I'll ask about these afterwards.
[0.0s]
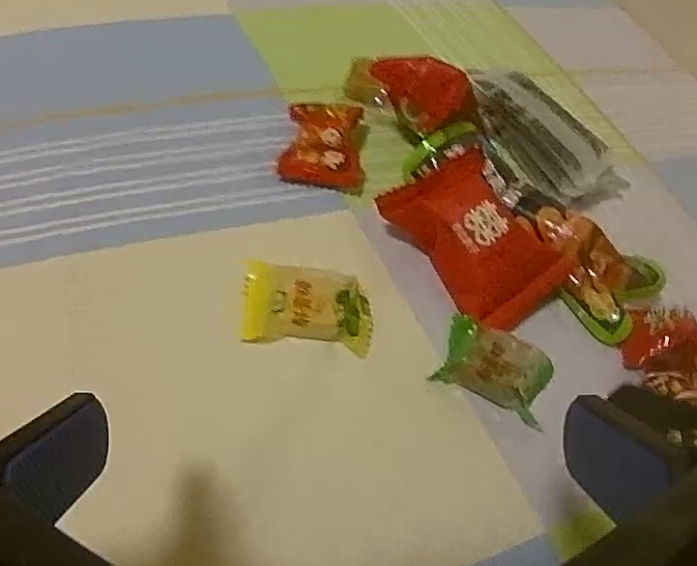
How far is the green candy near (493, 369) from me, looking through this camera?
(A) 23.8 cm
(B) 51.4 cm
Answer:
A
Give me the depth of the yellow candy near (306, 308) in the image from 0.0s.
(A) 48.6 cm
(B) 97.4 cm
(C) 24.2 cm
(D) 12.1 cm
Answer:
C
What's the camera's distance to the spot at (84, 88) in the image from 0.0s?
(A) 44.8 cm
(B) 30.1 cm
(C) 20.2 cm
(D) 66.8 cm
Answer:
B
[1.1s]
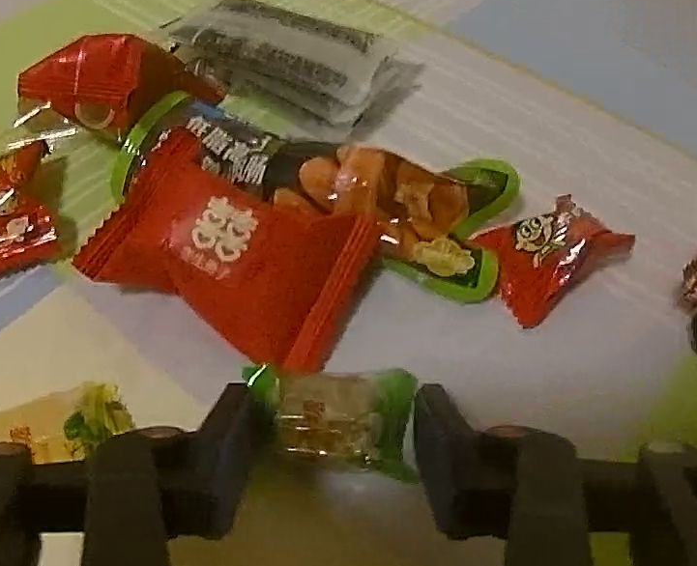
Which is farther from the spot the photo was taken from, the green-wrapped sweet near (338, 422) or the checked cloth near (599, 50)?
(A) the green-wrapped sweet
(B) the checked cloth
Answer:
B
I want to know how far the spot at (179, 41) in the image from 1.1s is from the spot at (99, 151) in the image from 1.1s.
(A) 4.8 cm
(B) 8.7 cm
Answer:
A
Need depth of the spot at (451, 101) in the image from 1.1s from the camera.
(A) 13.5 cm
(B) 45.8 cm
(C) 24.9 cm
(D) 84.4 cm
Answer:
C
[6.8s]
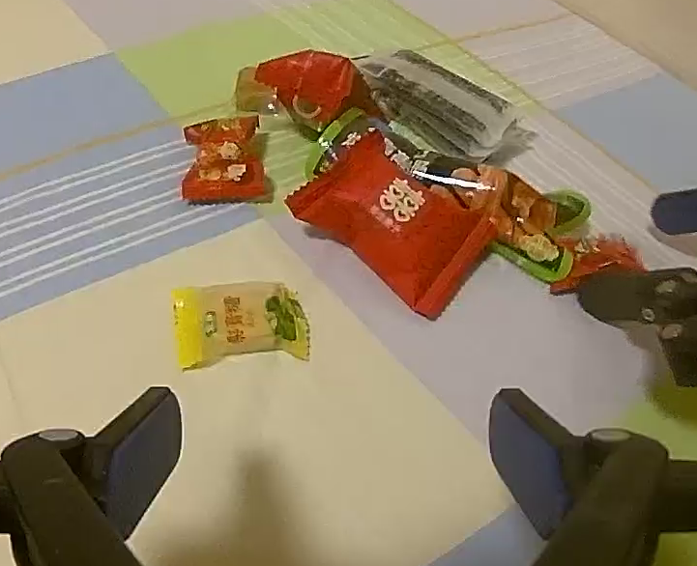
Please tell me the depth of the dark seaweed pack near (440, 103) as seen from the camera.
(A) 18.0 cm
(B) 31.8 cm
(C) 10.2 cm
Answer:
B
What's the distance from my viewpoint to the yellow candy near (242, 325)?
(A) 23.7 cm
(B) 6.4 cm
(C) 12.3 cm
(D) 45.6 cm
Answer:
A
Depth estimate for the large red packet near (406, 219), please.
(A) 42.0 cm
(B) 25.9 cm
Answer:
B
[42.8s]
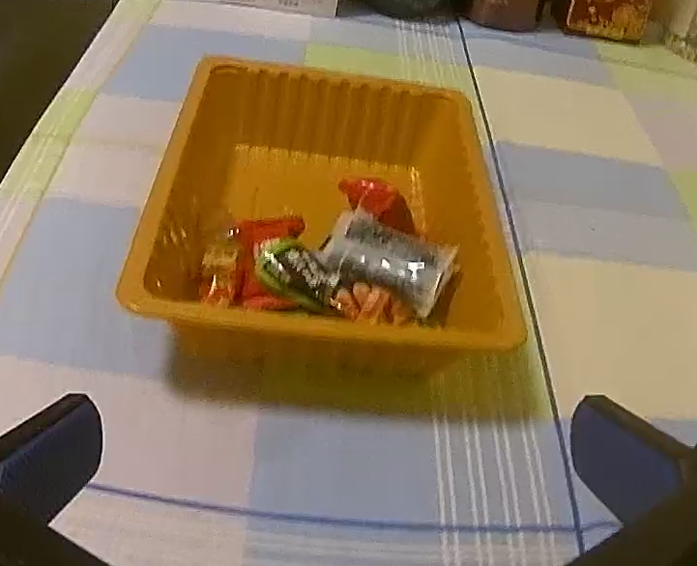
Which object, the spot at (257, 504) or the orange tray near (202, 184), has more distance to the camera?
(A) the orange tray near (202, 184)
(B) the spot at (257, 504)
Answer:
A
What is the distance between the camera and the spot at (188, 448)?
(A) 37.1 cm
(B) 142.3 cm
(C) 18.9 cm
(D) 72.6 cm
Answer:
A
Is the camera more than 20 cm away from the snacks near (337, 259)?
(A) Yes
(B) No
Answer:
A
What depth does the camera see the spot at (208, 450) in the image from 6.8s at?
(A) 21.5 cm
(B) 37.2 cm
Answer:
A
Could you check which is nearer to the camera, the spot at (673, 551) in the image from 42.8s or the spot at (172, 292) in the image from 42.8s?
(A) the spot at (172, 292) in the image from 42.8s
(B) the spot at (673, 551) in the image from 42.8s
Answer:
B
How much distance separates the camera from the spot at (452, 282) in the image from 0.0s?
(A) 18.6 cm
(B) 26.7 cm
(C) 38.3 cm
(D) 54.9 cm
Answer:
B
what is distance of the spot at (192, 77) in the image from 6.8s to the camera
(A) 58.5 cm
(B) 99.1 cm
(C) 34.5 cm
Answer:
C
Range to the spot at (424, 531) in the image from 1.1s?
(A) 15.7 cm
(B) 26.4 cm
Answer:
A
